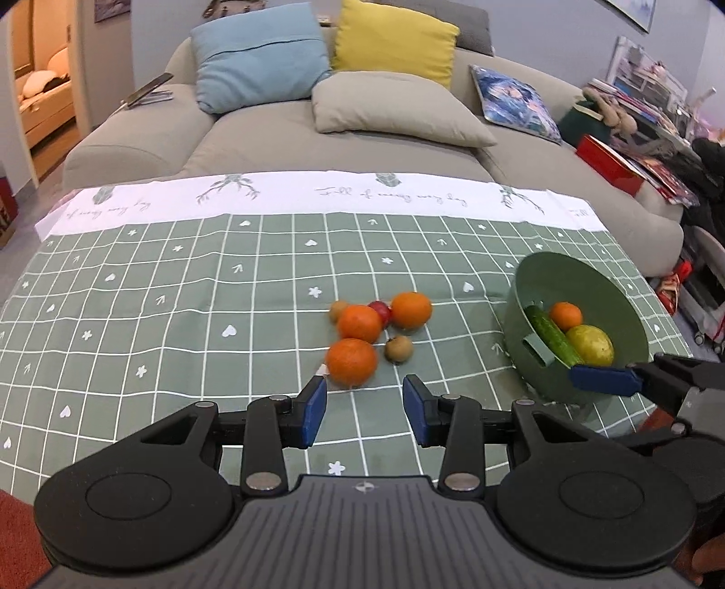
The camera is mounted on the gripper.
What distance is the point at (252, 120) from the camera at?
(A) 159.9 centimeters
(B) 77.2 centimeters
B
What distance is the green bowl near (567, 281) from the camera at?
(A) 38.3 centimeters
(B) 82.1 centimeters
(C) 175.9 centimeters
A
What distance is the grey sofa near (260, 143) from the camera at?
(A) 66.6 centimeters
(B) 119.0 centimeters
A
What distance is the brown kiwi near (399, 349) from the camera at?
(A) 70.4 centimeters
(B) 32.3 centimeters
B
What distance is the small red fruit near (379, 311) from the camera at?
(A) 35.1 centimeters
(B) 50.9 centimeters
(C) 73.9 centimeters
A
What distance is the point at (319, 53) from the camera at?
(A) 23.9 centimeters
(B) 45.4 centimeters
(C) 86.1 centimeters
C
